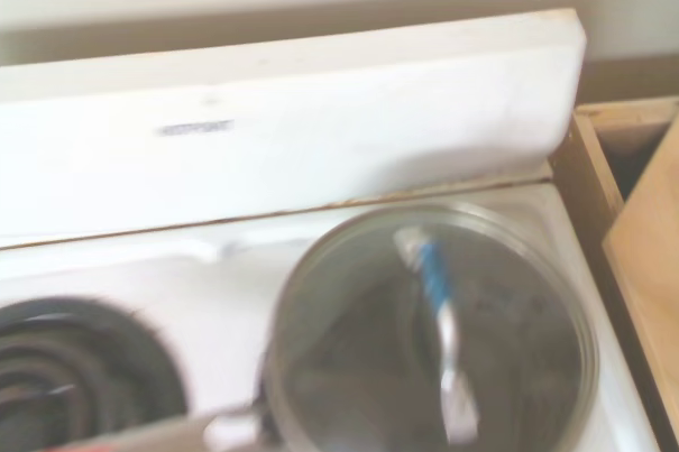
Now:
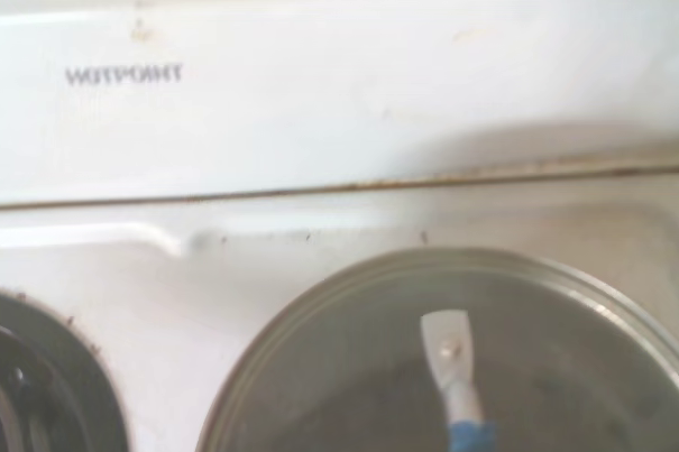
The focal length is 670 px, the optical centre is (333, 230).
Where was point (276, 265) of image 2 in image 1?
[286, 260]
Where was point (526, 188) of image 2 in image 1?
[446, 201]
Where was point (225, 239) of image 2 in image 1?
[246, 248]
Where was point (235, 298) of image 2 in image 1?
[260, 284]
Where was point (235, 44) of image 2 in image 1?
[264, 106]
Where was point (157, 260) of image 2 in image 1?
[202, 264]
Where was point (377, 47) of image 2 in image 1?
[349, 104]
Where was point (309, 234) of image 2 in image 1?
[306, 240]
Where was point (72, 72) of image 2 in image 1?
[162, 128]
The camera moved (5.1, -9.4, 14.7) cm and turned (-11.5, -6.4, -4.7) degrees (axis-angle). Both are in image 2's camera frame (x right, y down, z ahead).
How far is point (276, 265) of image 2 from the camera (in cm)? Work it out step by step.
Same point in image 1: (286, 260)
Lens distortion: small
With the camera's turn undone = (286, 260) rotated by (11.5, 6.4, 4.7) degrees = (364, 124)
Shift in y = 124 − 265 = -141 px
Pixels from centre = 124 − 230 = -106 px
Depth = (focal length × move down − pixels from centre × move ahead) ÷ shift = (670 × (-9.4) − (-106) × 14.7) ÷ (-141) = (-6298 − (-1558.2)) ÷ (-141) = -4739.8 ÷ (-141) = 33.6 cm
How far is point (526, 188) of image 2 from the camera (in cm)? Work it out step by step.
Same point in image 1: (446, 201)
Lens distortion: small
With the camera's turn undone = (446, 201) rotated by (11.5, 6.4, 4.7) degrees = (537, 74)
Shift in y = 74 − 188 = -114 px
Pixels from centre = 74 − 230 = -156 px
Depth = (focal length × move down − pixels from centre × move ahead) ÷ shift = (670 × (-9.4) − (-156) × 14.7) ÷ (-114) = (-6298 − (-2293.2)) ÷ (-114) = -4004.8 ÷ (-114) = 35.1 cm
